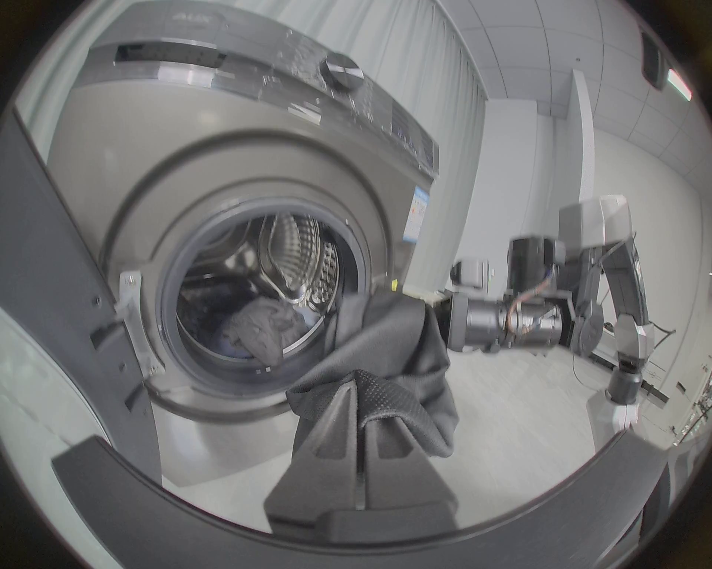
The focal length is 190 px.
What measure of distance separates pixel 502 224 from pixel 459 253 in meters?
0.650

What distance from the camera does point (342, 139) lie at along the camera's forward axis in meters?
0.207

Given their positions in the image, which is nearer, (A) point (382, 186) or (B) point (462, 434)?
(A) point (382, 186)

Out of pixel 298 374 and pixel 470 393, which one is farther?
pixel 470 393

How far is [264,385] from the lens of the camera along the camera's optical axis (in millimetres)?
288

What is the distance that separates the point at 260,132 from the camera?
5.86 inches

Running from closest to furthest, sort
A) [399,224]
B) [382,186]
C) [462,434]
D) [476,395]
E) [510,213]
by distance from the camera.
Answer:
[382,186] → [399,224] → [462,434] → [476,395] → [510,213]

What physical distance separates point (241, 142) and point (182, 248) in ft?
0.388

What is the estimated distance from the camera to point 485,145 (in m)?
1.800

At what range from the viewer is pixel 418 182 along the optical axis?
1.118 feet

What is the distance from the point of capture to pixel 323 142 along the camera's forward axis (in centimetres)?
19.4

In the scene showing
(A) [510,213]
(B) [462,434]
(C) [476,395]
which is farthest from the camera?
(A) [510,213]

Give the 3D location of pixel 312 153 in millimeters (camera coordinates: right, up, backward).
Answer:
(-50, 154, -198)

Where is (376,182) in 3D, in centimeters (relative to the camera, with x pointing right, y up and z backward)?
(3.3, 15.7, -27.3)

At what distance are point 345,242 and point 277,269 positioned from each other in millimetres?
310

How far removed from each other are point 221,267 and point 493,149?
295.6 cm

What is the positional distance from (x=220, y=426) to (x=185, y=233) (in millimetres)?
313

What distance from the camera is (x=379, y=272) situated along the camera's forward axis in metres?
0.376

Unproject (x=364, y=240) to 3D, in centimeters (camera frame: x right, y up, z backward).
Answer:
(1.6, 7.3, -31.7)

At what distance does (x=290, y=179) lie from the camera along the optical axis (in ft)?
0.653

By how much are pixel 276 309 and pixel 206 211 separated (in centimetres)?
27.9

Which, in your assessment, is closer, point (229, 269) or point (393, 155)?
point (393, 155)

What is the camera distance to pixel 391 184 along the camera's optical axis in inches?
11.66
